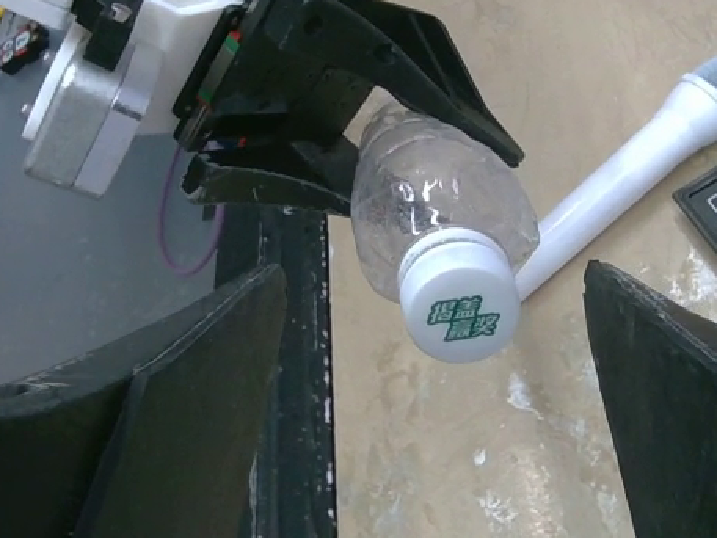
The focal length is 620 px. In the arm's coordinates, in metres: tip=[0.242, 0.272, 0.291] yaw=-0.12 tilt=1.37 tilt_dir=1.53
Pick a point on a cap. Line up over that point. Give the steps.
Cap: pixel (454, 278)
Going straight down, the gripper lands at: (431, 276)
Gap right in the image ≈ 0.006 m
Gap up in the image ≈ -0.001 m
Image right, in the arm's axes = (cos(yaw), sin(yaw)) = (cos(-0.12), sin(-0.12)) = (0.993, -0.120)
Image up, in the arm's axes = (-sin(yaw), cos(yaw)) = (0.120, 0.993)
Move = gap right * image right + gap up * image up = 0.006 * (0.993, -0.120) + (-0.001) * (0.120, 0.993) = (0.006, -0.002) m
Goal = tip + move = (0.242, 0.272) + (0.006, -0.002) = (0.248, 0.270) m
Distance to move = sqrt(0.006^2 + (-0.002)^2) = 0.006 m
Lined up to begin with (within 0.02 m)? 0.006 < 0.02, so yes
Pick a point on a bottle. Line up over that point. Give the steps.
Bottle: pixel (444, 220)
Going straight down, the gripper lands at: (431, 276)
Gap right in the image ≈ -0.004 m
Gap up in the image ≈ 0.025 m
Image right, in the arm's axes = (cos(yaw), sin(yaw)) = (cos(-0.12), sin(-0.12)) = (0.993, -0.120)
Image up, in the arm's axes = (-sin(yaw), cos(yaw)) = (0.120, 0.993)
Move = gap right * image right + gap up * image up = -0.004 * (0.993, -0.120) + 0.025 * (0.120, 0.993) = (-0.001, 0.025) m
Goal = tip + move = (0.242, 0.272) + (-0.001, 0.025) = (0.241, 0.297) m
Distance to move = sqrt((-0.001)^2 + 0.025^2) = 0.025 m
Lined up to begin with (within 0.02 m)? 0.025 >= 0.02, so no
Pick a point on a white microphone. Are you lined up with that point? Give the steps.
White microphone: pixel (713, 98)
Going straight down, the gripper lands at: (431, 276)
Gap right in the image ≈ 0.095 m
Gap up in the image ≈ 0.181 m
Image right, in the arm's axes = (cos(yaw), sin(yaw)) = (cos(-0.12), sin(-0.12)) = (0.993, -0.120)
Image up, in the arm's axes = (-sin(yaw), cos(yaw)) = (0.120, 0.993)
Move = gap right * image right + gap up * image up = 0.095 * (0.993, -0.120) + 0.181 * (0.120, 0.993) = (0.116, 0.168) m
Goal = tip + move = (0.242, 0.272) + (0.116, 0.168) = (0.358, 0.440) m
Distance to move = sqrt(0.116^2 + 0.168^2) = 0.204 m
Lined up (within 0.02 m)? 0.204 >= 0.02, so no
